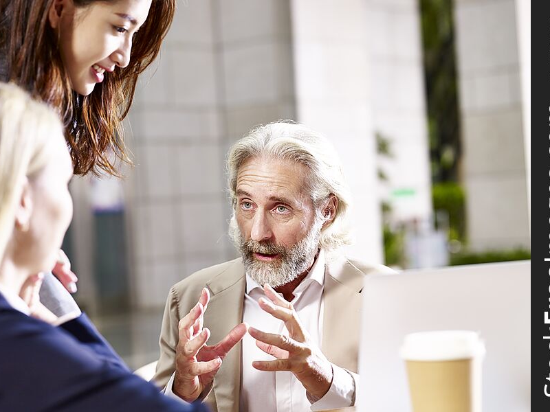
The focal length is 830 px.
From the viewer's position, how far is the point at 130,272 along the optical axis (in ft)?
32.0

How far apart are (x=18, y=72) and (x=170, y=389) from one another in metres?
0.75

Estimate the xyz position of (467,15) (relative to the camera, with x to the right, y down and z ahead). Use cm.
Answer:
(217, -214, 927)

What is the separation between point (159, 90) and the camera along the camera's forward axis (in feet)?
31.6

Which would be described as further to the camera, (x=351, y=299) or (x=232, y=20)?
(x=232, y=20)

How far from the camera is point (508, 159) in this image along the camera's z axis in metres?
8.92

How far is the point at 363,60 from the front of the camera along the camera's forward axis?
319 inches

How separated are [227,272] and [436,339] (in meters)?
1.22

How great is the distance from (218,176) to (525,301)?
27.6ft

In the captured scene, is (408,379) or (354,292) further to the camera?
(354,292)

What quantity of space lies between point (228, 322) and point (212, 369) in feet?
1.60

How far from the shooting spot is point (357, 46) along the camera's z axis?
803cm

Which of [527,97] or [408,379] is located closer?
[408,379]

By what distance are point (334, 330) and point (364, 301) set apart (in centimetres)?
88

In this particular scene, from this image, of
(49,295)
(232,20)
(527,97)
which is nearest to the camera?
(49,295)

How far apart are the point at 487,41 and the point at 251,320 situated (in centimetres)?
758

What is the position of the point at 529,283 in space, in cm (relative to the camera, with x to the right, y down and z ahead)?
(37, 11, 121)

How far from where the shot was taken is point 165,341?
216 centimetres

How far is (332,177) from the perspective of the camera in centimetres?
234

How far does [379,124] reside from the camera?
37.9 ft

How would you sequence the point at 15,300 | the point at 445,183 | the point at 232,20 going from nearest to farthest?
the point at 15,300, the point at 232,20, the point at 445,183

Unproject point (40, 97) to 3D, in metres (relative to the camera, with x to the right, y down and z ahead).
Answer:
(-0.47, -0.22, 1.67)

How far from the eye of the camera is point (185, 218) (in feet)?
31.9
